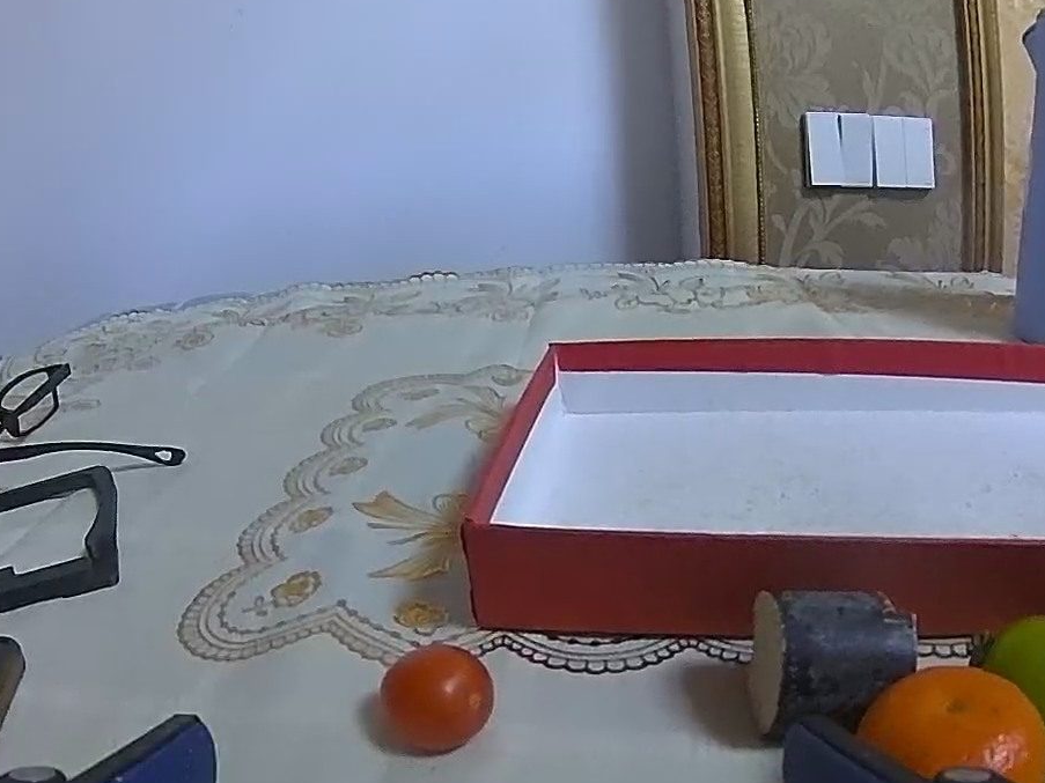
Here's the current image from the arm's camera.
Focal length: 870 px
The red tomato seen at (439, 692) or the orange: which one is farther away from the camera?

red tomato

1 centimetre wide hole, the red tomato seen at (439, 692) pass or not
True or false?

false

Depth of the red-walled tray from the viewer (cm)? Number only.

33.0

